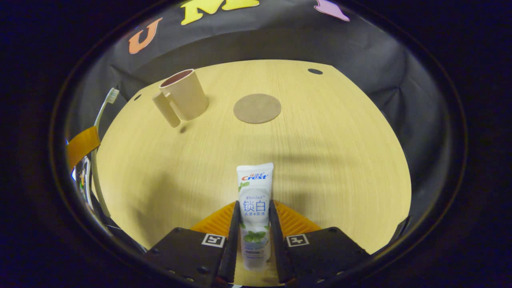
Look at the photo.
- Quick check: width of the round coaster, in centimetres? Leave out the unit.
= 9.1
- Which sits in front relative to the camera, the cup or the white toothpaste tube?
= white toothpaste tube
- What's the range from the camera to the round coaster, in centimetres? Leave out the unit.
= 23.4
